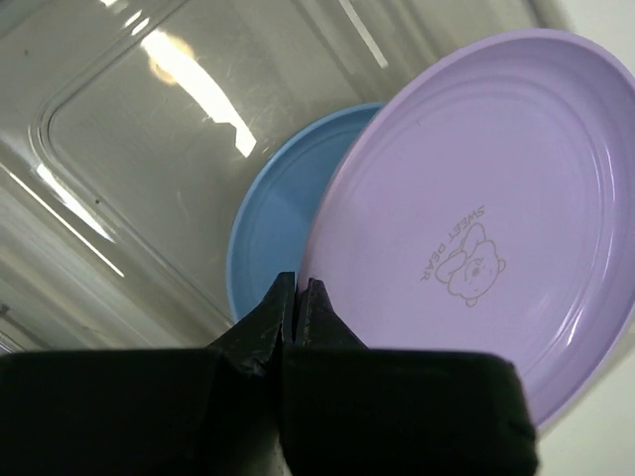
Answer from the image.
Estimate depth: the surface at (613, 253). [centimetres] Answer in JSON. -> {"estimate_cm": 20.7}
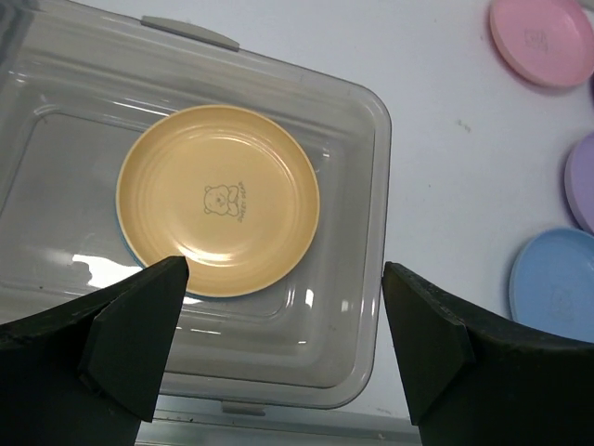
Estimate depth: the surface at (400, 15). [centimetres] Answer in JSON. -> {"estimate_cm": 52.6}
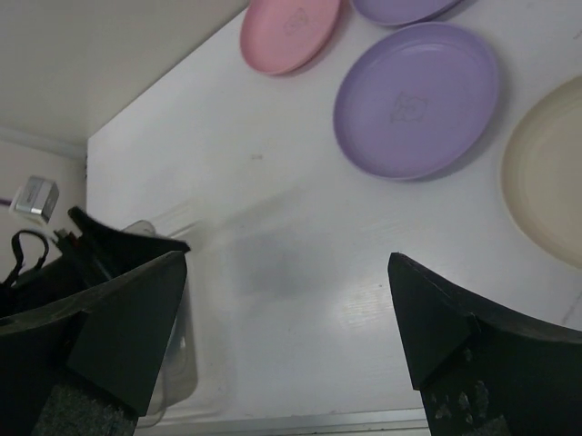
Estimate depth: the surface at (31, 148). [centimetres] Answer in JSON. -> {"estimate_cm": 88.0}
